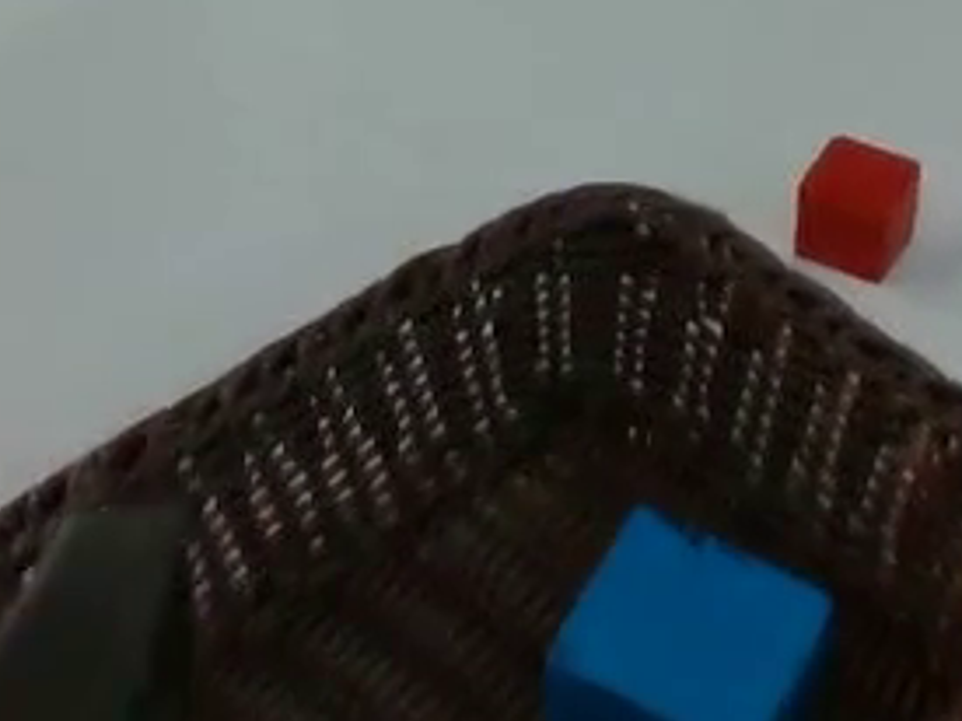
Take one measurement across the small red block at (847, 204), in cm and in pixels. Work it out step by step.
Real size ~ 3.6 cm
Endpoints: (798, 188), (911, 226)
Apparent size = sqrt((911 - 798)**2 + (226 - 188)**2) = 119 px
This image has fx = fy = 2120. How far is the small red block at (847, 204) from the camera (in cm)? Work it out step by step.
Distance = focal length * real size / apparent size = 2120 * 3.6 / 119 = 64.1 cm
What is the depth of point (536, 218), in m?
0.598
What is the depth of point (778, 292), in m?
0.569
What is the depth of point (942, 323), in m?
0.647
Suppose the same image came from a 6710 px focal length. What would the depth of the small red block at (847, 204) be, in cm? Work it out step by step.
Distance = focal length * real size / apparent size = 6710 * 3.6 / 119 = 203.0 cm
